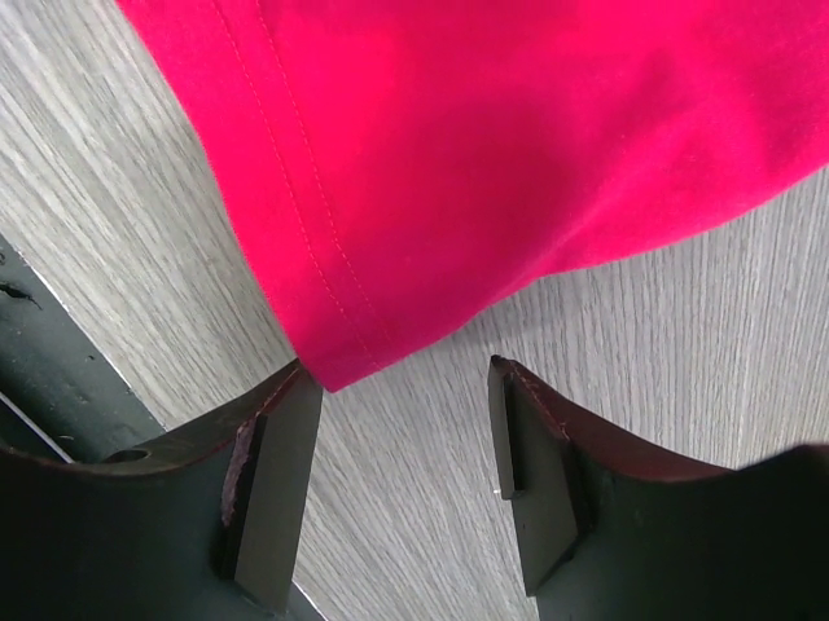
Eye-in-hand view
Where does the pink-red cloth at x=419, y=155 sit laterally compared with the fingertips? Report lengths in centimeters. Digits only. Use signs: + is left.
-0.3
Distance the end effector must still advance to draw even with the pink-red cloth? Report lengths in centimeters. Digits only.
1.7
